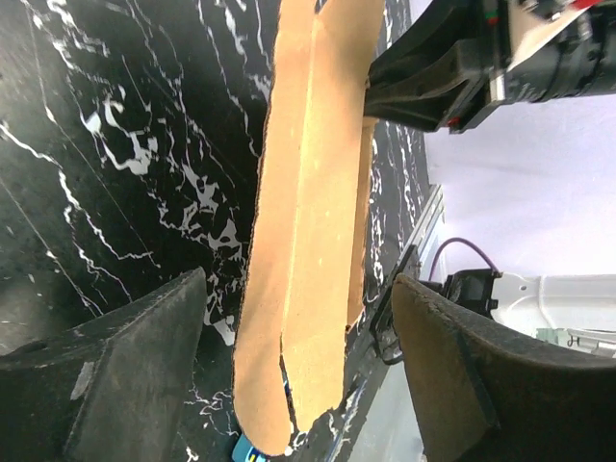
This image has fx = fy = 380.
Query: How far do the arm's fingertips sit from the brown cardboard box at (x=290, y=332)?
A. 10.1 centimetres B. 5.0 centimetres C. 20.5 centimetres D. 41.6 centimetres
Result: B. 5.0 centimetres
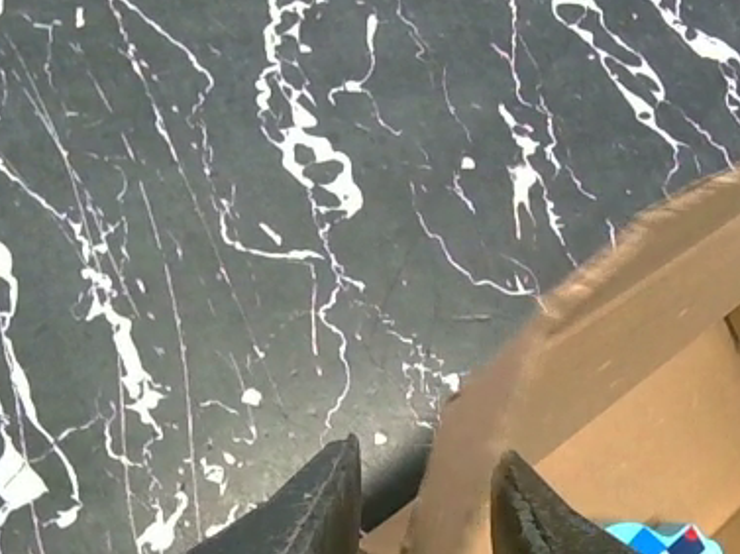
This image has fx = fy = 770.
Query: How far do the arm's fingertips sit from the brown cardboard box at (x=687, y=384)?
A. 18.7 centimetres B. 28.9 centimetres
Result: A. 18.7 centimetres
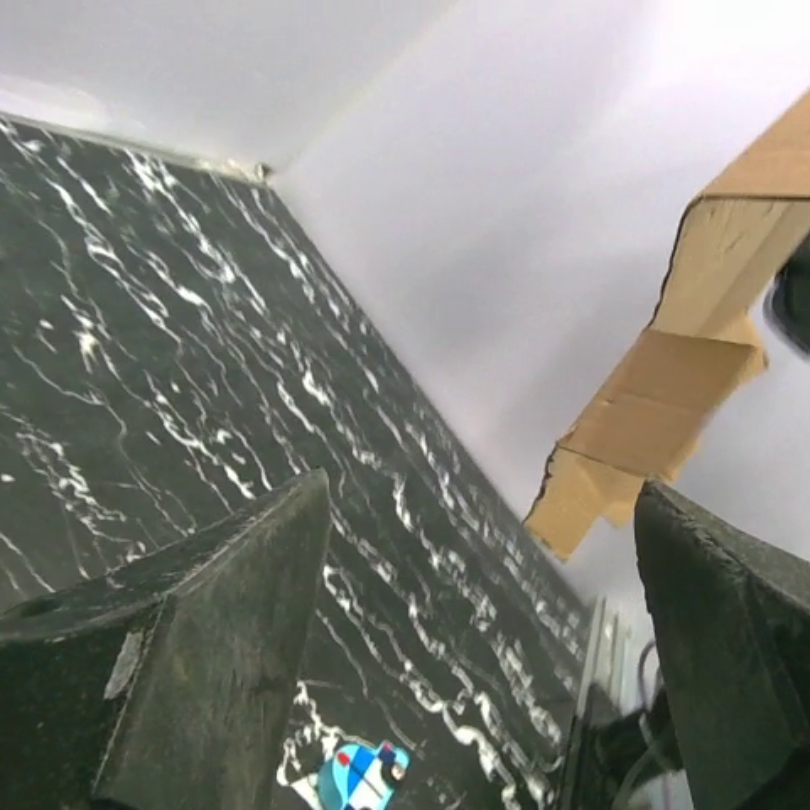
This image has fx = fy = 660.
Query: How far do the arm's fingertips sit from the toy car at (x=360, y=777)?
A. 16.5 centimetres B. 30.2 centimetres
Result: B. 30.2 centimetres
